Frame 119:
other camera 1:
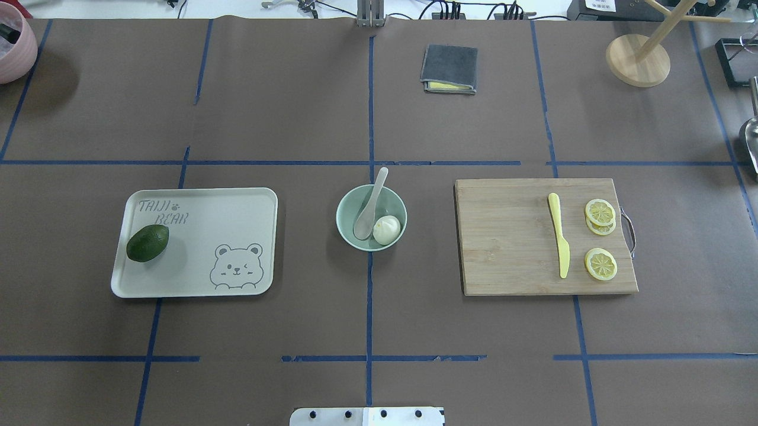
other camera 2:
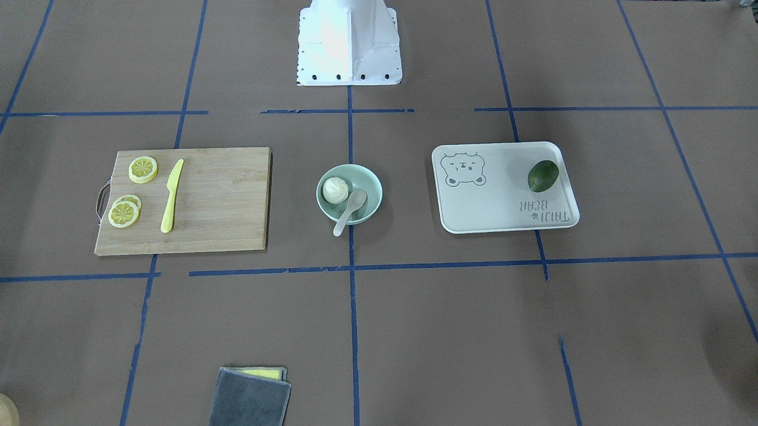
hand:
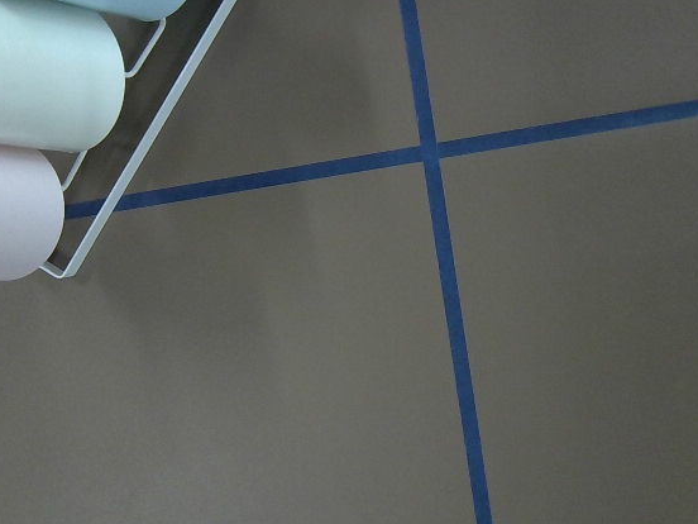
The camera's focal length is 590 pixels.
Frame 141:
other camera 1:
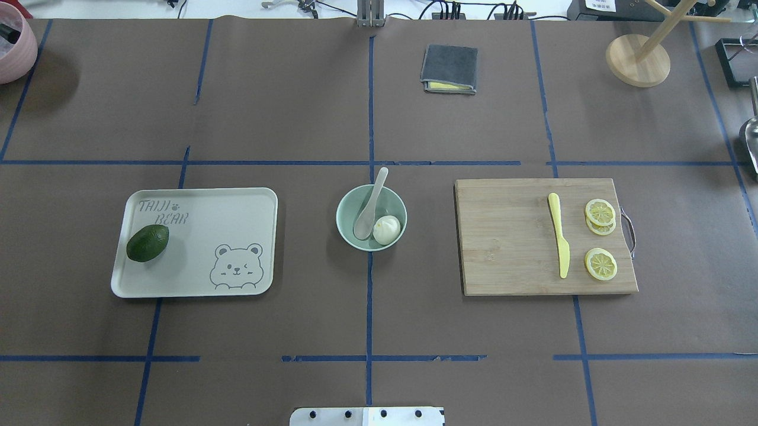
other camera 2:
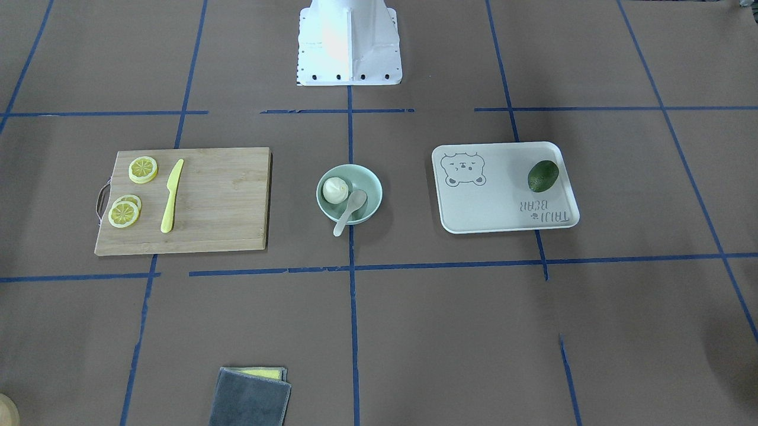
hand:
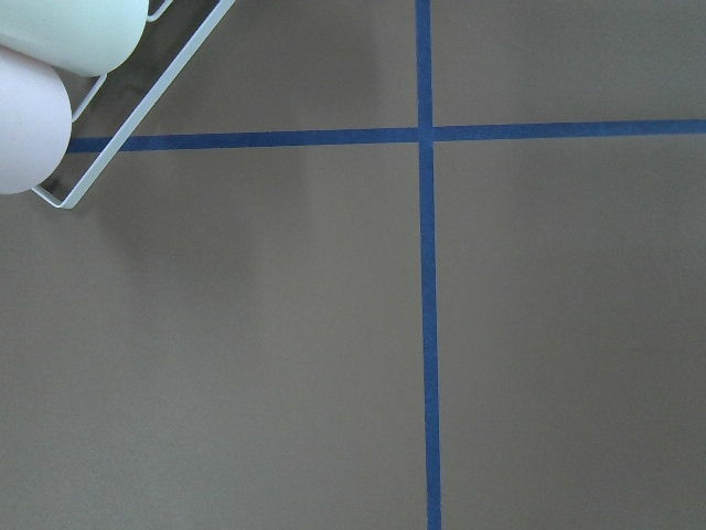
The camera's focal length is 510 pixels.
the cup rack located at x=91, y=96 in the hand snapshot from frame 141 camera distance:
0.344m
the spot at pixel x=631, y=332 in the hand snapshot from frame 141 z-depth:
0.356m
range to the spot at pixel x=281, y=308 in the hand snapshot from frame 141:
0.355m
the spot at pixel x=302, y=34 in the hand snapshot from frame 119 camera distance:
0.368m
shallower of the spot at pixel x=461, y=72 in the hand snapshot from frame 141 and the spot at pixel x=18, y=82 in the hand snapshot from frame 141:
the spot at pixel x=18, y=82 in the hand snapshot from frame 141
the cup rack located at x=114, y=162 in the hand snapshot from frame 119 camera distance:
0.378m
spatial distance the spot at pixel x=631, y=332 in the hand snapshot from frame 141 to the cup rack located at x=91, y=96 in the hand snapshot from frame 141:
0.402m
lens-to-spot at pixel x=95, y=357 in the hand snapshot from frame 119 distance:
0.388m
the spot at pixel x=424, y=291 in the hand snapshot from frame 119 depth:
0.372m
